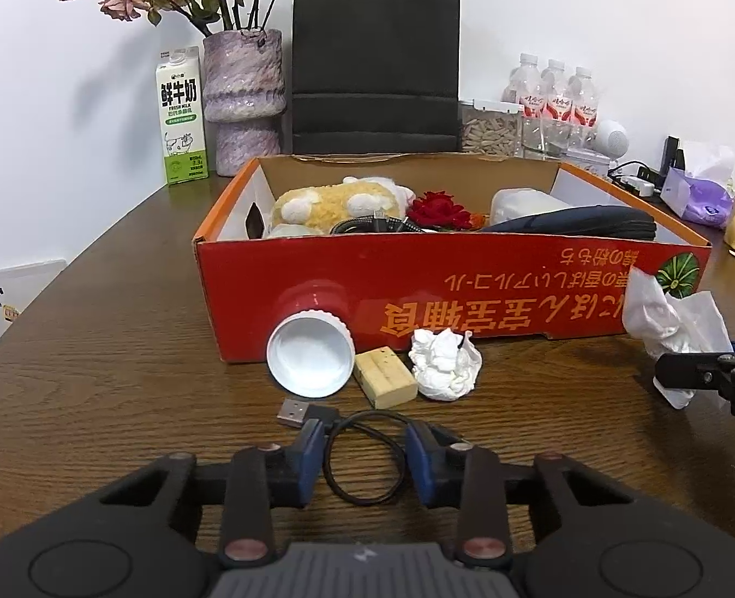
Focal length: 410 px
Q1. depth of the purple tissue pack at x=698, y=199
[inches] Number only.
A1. 20.6

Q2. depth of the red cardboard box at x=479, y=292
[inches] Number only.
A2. 8.0

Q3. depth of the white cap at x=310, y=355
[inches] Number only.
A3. 7.4

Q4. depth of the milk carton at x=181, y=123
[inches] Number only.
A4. 22.5

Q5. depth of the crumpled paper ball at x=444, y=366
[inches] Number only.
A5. 7.4

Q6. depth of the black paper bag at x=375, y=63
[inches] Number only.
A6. 21.5

